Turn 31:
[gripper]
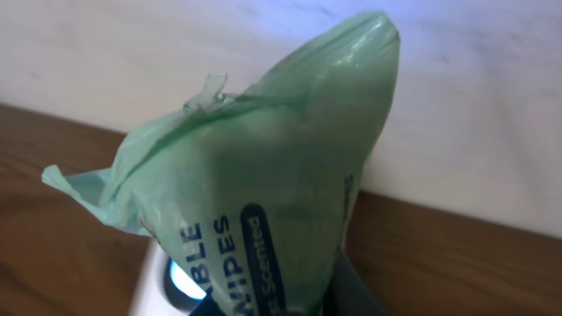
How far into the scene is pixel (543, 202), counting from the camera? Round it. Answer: 23 centimeters.
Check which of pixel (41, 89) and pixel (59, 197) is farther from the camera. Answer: Pixel (41, 89).
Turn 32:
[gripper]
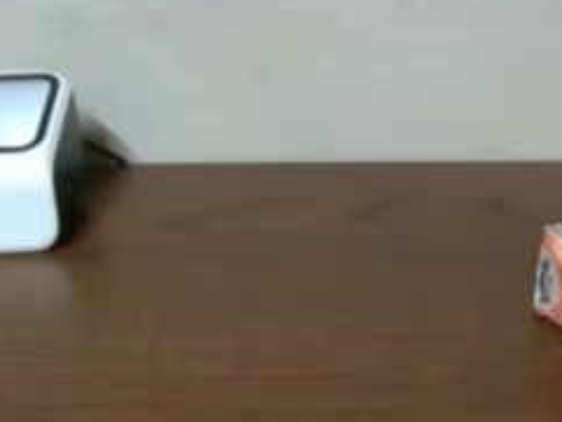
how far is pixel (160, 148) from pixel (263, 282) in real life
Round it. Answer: 21 centimeters.
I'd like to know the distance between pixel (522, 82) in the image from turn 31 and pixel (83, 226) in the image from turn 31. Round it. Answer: 32 centimeters.
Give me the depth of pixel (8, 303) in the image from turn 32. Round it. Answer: 46 centimeters.
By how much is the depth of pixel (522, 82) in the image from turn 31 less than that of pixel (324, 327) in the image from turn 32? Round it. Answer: 24 centimeters.
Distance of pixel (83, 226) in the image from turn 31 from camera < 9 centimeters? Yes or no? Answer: No.
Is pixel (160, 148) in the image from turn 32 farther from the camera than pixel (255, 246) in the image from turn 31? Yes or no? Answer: Yes.
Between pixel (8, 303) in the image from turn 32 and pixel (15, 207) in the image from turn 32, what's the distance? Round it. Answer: 7 centimeters.
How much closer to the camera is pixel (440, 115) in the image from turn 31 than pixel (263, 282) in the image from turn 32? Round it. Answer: 26 centimeters.
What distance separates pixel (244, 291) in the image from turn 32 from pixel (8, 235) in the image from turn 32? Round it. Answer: 17 centimeters.
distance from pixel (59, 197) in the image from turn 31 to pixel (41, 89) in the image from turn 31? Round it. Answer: 12 centimeters.
